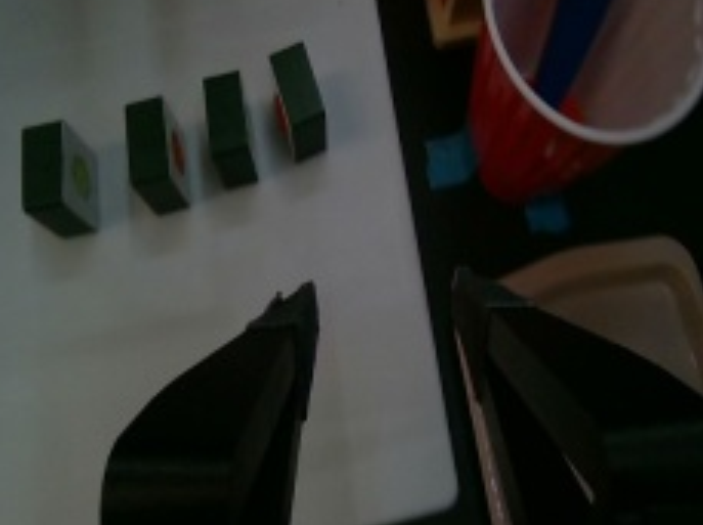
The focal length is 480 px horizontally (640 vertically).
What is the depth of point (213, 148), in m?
0.256
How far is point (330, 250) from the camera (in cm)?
28.2
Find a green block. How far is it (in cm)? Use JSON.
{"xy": [228, 118], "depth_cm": 26.1}
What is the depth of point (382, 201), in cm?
28.9
